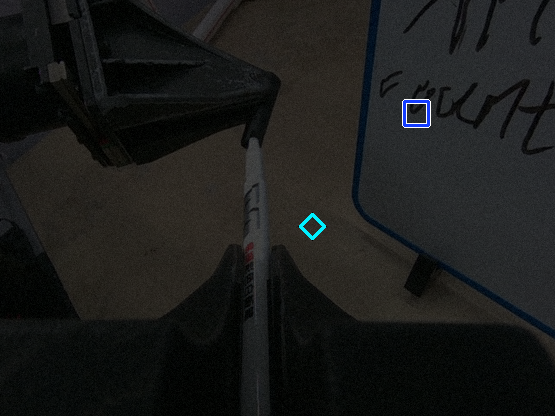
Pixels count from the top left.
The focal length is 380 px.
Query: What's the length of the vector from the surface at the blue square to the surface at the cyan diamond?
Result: approximately 14.2 centimetres
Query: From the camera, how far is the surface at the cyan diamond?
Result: approximately 33.1 centimetres
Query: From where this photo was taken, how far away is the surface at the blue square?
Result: approximately 21.8 centimetres
